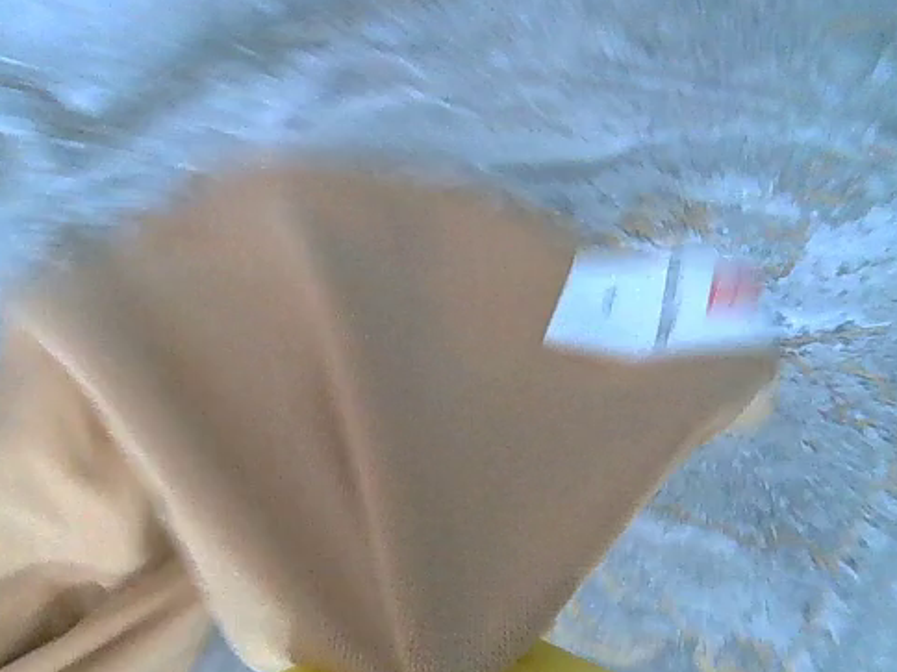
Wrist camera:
How long is the small white woven label at (681, 300) in reality in mm? A rough figure will do.
Approx. 55 mm

What's the camera depth reading for the small white woven label at (681, 300) in mm? A rough figure will do.
Approx. 195 mm

